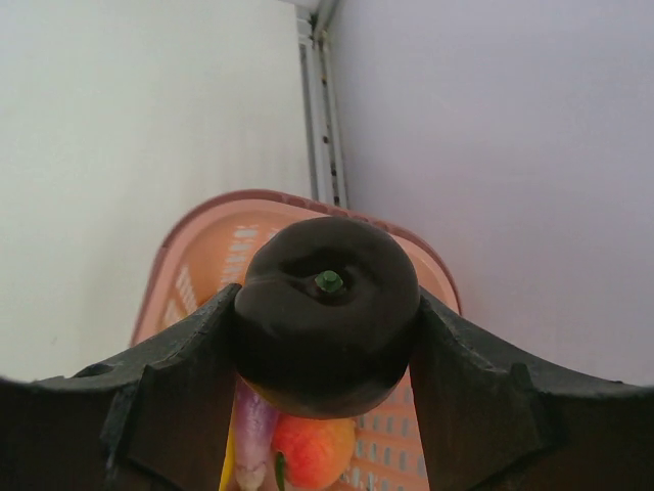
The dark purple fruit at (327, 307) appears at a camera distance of 112 mm.
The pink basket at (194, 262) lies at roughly 254 mm from the camera.
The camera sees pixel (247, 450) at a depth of 300 mm.
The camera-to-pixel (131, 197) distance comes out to 398 mm.
